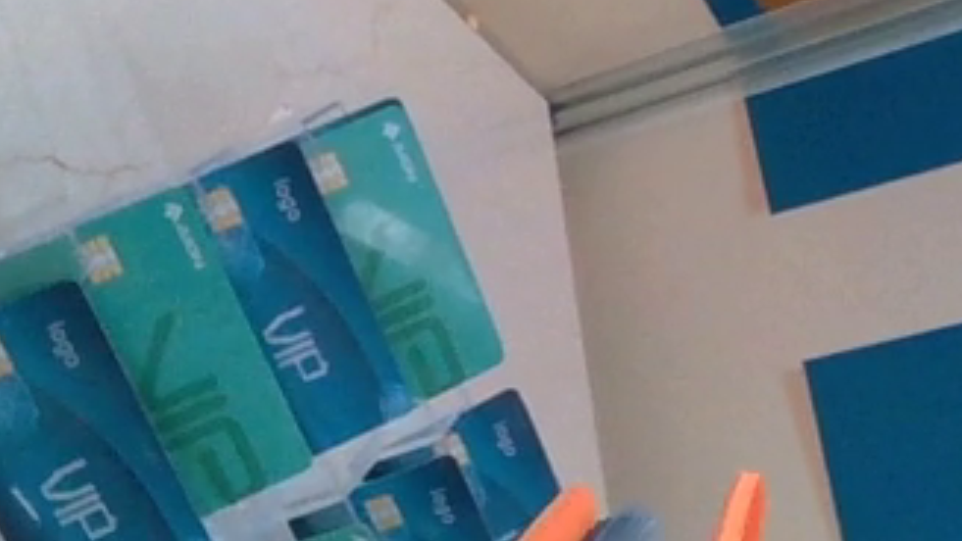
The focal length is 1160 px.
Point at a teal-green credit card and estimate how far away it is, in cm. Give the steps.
Pixel: (375, 177)
Opposite edges: (349, 119), (461, 381)
Apparent size = sqrt((461 - 349)^2 + (381 - 119)^2) = 285 px
Physical size ≈ 8.5 cm
Depth = focal length * physical size / apparent size = 1160 * 8.5 / 285 = 34.6 cm
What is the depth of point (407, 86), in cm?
61.8
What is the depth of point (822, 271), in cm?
81.4
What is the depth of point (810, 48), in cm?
85.9
